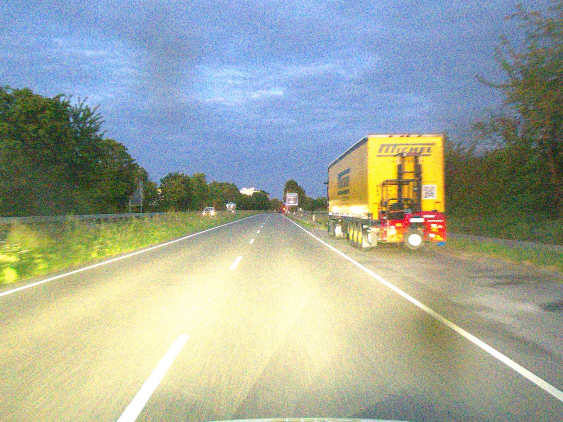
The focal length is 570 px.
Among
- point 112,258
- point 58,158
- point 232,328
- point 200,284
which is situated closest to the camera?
point 232,328

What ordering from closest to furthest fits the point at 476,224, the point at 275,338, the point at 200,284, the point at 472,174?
the point at 275,338 → the point at 200,284 → the point at 476,224 → the point at 472,174

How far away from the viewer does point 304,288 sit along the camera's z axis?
35.7 feet

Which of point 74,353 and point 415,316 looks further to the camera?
point 415,316

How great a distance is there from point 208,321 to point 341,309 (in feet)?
7.28

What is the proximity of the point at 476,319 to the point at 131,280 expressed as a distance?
7057 millimetres

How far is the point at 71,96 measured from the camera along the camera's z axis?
53.7 m

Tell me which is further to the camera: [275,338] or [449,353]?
[275,338]

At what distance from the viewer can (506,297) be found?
9995mm

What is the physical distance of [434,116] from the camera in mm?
19154

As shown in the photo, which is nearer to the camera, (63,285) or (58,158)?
(63,285)

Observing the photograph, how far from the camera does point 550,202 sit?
2919cm

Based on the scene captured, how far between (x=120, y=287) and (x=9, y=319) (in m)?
3.32

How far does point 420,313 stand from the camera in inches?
337

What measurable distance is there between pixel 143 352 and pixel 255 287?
501 centimetres

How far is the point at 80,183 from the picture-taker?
53.6m

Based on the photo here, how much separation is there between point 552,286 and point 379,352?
21.5 ft

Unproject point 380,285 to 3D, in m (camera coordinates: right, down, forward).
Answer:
(2.02, 1.45, 11.57)

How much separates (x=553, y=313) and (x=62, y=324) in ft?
22.9

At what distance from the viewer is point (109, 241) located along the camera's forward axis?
18.6m

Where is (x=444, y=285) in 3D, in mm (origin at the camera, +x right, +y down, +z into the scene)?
(3417, 1475, 11856)

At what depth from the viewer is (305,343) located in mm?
6482

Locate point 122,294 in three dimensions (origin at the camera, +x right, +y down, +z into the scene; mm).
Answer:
(-2774, 1383, 9941)
